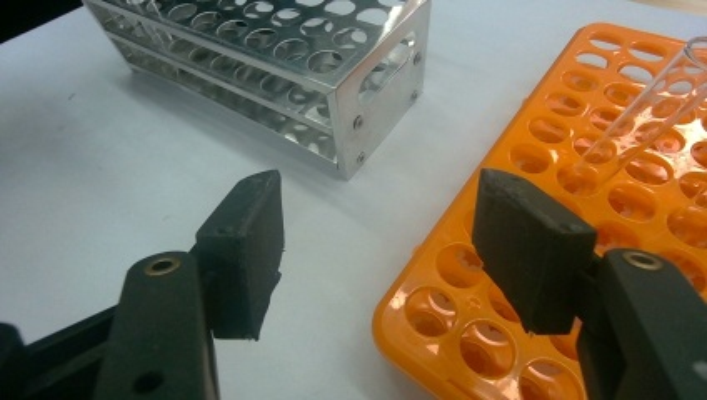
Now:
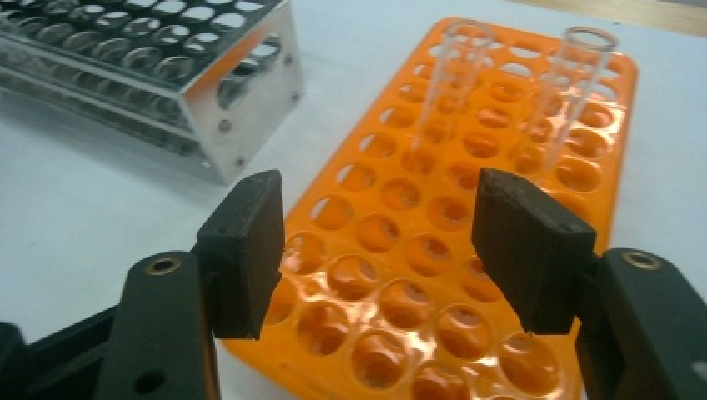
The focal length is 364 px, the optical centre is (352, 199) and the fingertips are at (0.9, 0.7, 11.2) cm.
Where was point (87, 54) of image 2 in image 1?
[237, 42]
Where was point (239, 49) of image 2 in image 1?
[384, 46]
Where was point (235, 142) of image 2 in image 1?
[362, 138]
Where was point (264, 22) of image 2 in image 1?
[407, 20]
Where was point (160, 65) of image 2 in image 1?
[309, 58]
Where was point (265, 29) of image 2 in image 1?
[407, 27]
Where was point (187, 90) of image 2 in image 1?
[338, 86]
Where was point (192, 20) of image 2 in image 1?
[334, 15]
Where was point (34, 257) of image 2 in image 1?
[168, 232]
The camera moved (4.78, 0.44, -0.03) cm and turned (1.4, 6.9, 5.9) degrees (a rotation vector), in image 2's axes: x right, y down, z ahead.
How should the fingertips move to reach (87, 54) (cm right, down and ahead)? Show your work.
Same point in image 1: (237, 42)
Lens distortion: small
With the camera's turn undone = (237, 42) rotated by (-1.4, -6.9, -5.9) degrees = (172, 60)
Parallax in x = 172 - 87 = 85 px
Pixels from centre = 172 - 352 = -180 px
Depth = (focal length * move right - pixels from centre * move ahead) / parallax = (364 * 4.78 - (-180) * (-0.03)) / 85 = (1739.92 - 5.4) / 85 = 1734.52 / 85 = 20.4 cm
Right of the camera: about -15.1 cm
Down from the camera: about -8.3 cm
From the fingertips = (right, down, depth) - fingertips = (-15.1, -8.3, 20.4) - (0.9, 0.7, 11.2) = (-16.0, -9.0, 9.2) cm
Between the fingers? no
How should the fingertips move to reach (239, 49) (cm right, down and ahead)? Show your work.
Same point in image 1: (384, 46)
Lens distortion: small
With the camera's turn undone = (384, 46) rotated by (-1.4, -6.9, -5.9) degrees = (325, 56)
Parallax in x = 325 - 239 = 86 px
Pixels from centre = 325 - 352 = -27 px
Depth = (focal length * move right - pixels from centre * move ahead) / parallax = (364 * 4.78 - (-27) * (-0.03)) / 86 = (1739.92 - 0.81) / 86 = 1739.11 / 86 = 20.2 cm
Right of the camera = (x - centre x) * depth / focal length = (239 - 352) * 20.2 / 364 = -6.3 cm
Down from the camera = (y - centre y) * depth / focal length = (49 - 199) * 20.2 / 364 = -8.3 cm
From the fingertips = (right, down, depth) - fingertips = (-6.3, -8.3, 20.2) - (0.9, 0.7, 11.2) = (-7.2, -9.0, 9.0) cm
Between the fingers? no
